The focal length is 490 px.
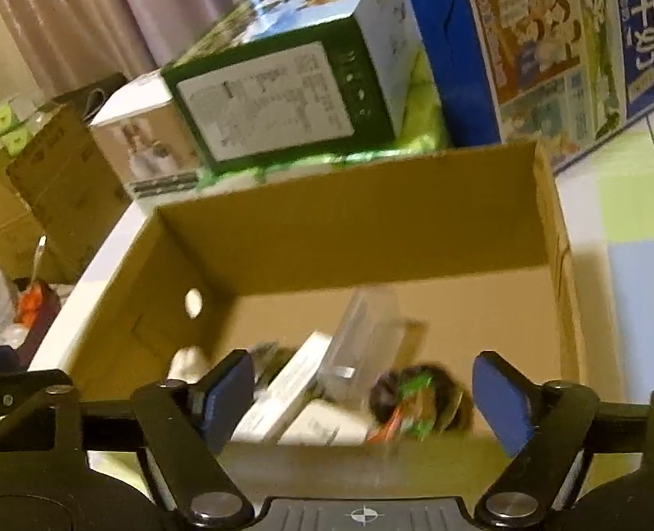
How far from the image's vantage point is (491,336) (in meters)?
0.376

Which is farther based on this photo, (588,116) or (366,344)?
(588,116)

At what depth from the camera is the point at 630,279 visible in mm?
357

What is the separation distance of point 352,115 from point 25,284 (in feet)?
3.723

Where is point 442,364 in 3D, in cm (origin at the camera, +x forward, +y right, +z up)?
(37.5, 8.8, -7.7)

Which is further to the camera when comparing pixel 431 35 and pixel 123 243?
pixel 123 243

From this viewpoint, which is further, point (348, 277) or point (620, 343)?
point (348, 277)

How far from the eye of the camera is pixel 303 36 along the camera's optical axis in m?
0.377

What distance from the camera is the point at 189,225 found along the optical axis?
442 mm

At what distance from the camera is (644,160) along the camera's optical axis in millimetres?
440

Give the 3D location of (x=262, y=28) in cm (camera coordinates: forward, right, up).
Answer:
(40.4, -5.9, 20.6)

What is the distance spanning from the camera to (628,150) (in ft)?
1.502

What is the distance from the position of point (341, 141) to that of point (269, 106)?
7.2cm

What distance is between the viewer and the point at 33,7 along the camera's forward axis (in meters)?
1.500

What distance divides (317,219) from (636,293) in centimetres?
26.7

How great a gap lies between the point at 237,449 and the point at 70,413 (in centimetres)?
17.1

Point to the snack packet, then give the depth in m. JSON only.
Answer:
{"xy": [407, 403], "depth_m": 0.319}

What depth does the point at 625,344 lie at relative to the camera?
1.059 ft
